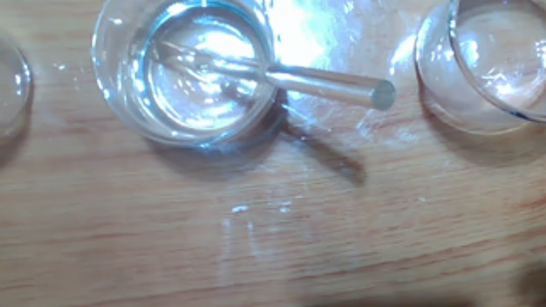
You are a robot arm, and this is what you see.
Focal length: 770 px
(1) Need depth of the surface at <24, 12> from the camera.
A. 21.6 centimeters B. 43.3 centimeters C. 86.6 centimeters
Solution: B
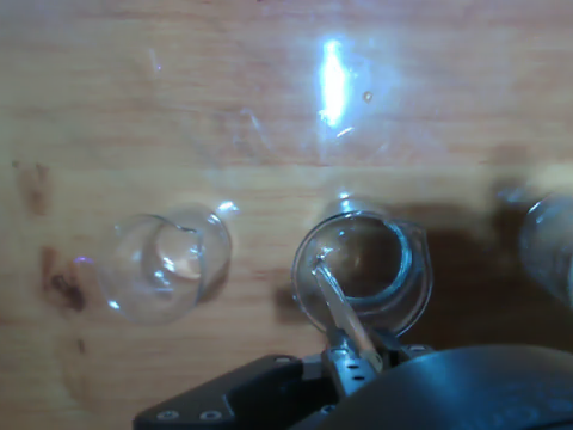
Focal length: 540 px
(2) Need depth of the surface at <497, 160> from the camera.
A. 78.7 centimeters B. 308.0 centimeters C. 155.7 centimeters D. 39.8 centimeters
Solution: D
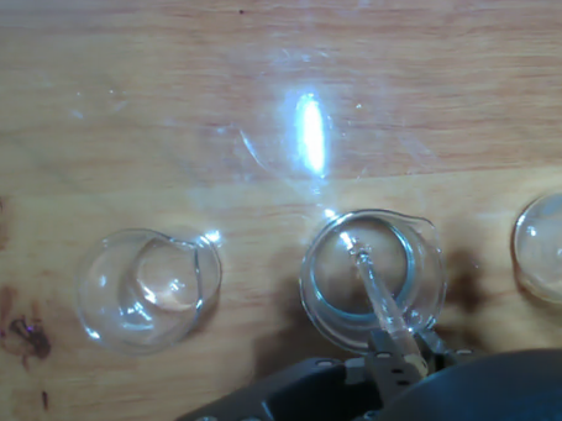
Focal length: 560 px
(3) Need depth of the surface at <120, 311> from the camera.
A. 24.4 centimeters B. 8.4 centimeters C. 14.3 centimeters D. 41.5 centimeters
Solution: D
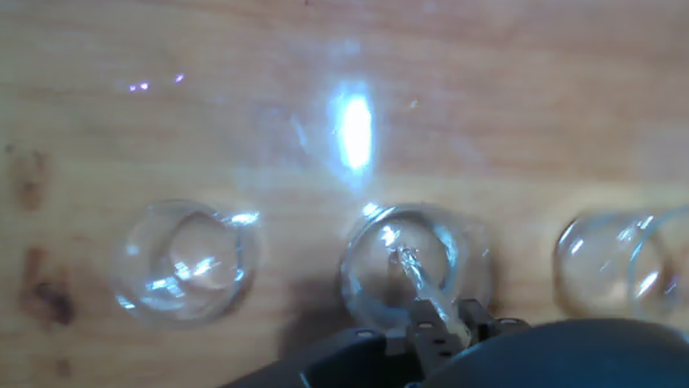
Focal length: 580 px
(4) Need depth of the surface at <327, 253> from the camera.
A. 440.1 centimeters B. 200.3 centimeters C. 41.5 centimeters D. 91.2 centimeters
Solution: C
